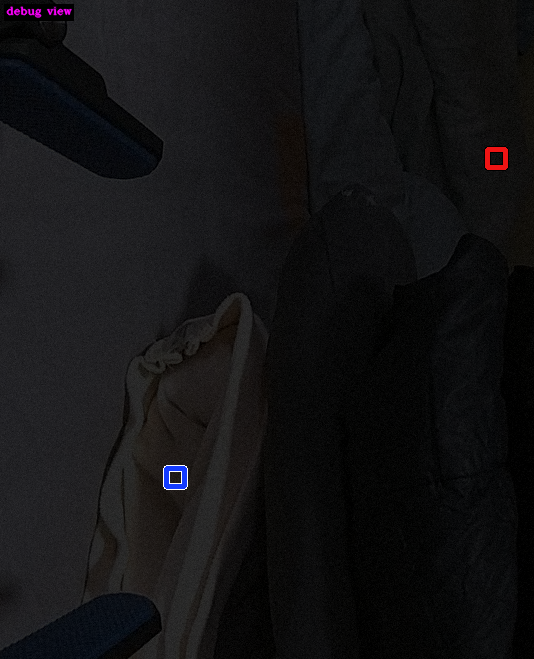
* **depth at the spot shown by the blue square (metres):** 0.222
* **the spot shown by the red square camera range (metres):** 0.683
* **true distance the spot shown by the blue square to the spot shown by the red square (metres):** 0.695
